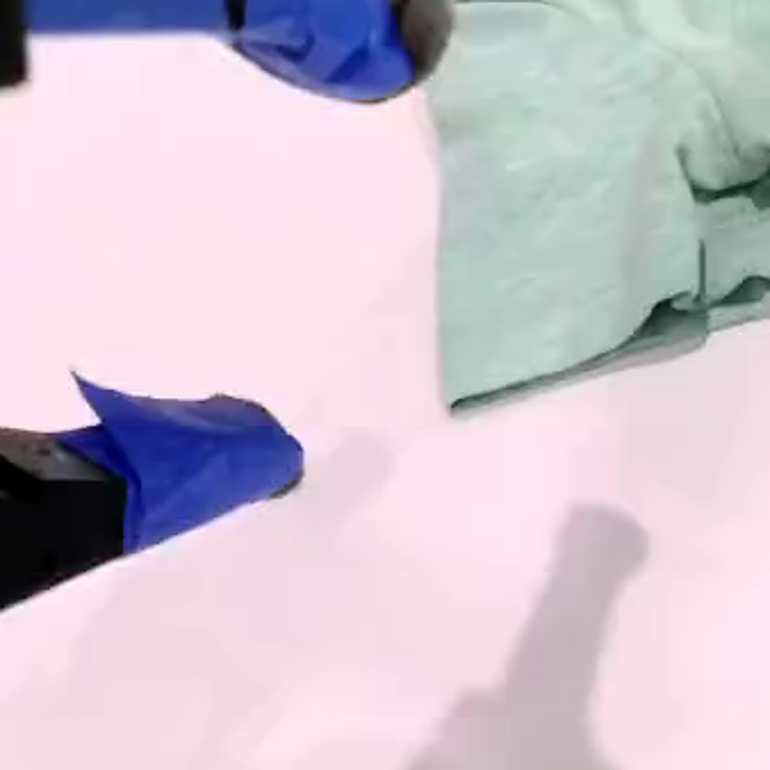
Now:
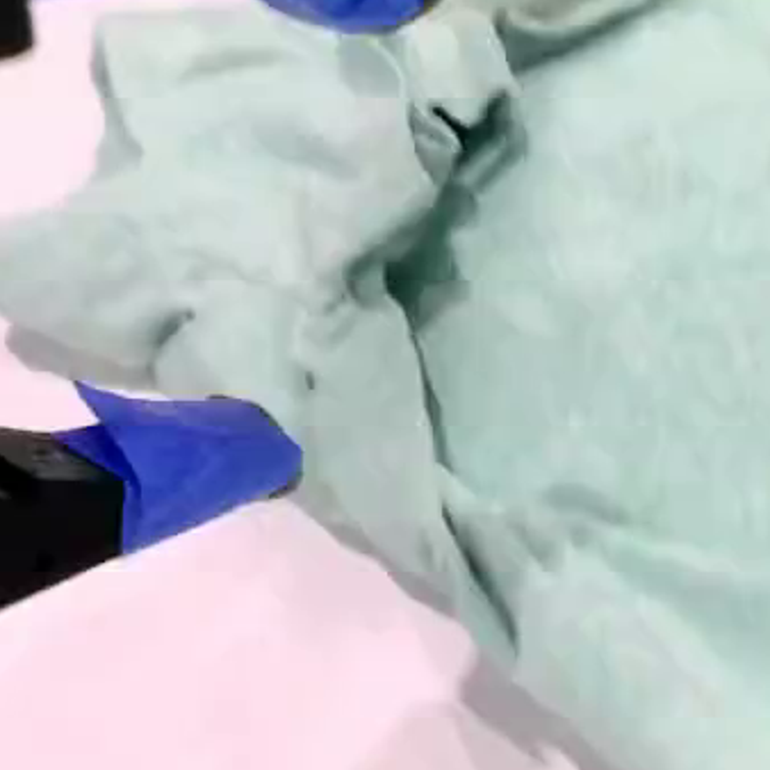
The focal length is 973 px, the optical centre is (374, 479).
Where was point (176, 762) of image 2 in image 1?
[522, 580]
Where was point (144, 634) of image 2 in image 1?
[469, 447]
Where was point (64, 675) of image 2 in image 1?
[371, 492]
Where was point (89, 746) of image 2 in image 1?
[409, 563]
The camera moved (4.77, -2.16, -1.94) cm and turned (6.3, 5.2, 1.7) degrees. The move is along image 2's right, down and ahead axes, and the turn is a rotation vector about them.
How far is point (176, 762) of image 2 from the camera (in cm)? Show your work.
In image 1: (522, 580)
Lens distortion: too large to triangulate
Depth by eye ≈ 18.3 cm
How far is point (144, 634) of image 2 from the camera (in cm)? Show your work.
In image 1: (469, 447)
Lens distortion: too large to triangulate
Depth by eye ≈ 19.8 cm
